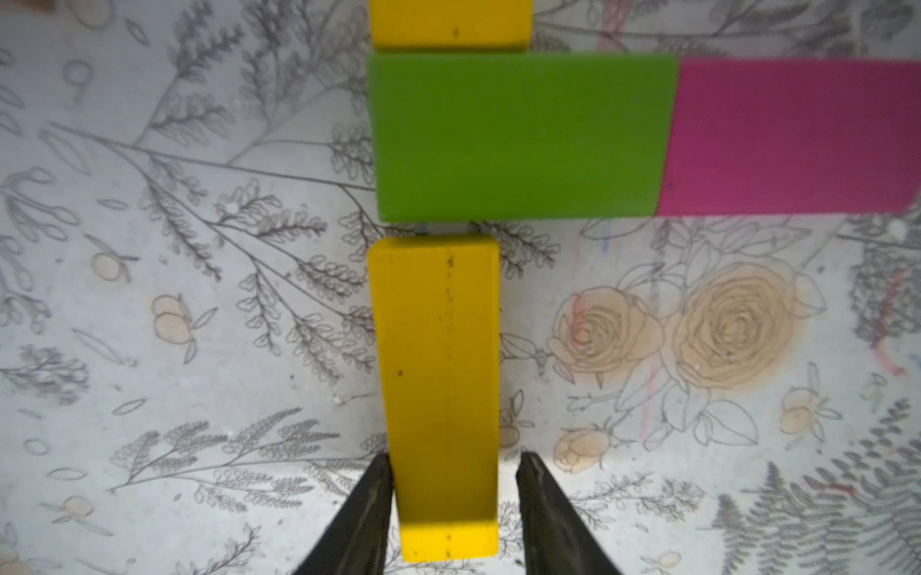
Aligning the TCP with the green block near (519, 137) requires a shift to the right.
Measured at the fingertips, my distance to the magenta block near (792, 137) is 111 mm.
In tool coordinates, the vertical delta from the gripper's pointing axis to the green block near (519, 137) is 84 mm up.
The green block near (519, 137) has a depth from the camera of 65 mm.
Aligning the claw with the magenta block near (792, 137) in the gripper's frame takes 71 mm right and 84 mm up.
